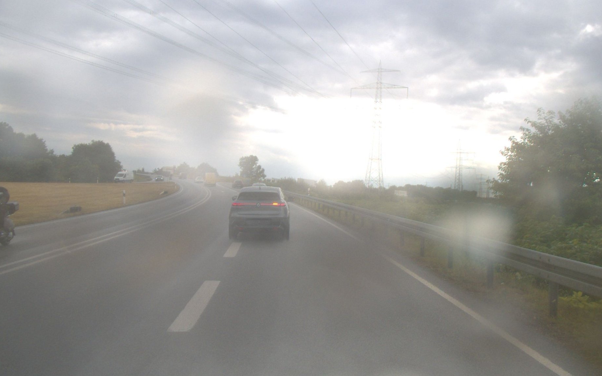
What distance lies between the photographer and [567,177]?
15194 millimetres

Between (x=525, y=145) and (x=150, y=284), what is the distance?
40.5 feet

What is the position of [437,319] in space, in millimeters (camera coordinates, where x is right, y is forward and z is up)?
(1630, 6318, -1501)

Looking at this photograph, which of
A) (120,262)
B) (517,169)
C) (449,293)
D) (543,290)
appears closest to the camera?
(449,293)

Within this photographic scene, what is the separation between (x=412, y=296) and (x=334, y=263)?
3.34 m

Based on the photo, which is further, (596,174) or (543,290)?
(596,174)

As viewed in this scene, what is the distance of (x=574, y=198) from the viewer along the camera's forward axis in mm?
15612

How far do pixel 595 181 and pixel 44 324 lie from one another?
15.6 m

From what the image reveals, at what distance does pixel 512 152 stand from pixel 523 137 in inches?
39.6

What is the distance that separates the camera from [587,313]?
6.71 metres

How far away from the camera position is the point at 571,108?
16722mm

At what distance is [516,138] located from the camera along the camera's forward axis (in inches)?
684

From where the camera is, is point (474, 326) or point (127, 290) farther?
point (127, 290)

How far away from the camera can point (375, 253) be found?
12419 mm

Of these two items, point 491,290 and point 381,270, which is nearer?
point 491,290

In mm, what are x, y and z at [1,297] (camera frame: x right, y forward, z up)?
(-4233, 7524, -1471)

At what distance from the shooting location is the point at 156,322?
6306 mm

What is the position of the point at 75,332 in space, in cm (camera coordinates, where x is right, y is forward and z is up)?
(-242, 571, -148)

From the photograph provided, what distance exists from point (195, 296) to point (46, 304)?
1966 millimetres

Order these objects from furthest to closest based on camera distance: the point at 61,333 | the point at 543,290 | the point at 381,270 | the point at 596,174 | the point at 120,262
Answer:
the point at 596,174
the point at 120,262
the point at 381,270
the point at 543,290
the point at 61,333

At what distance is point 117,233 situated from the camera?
17.6 m

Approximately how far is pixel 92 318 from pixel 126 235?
11.1m

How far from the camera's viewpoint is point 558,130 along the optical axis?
15.6 m
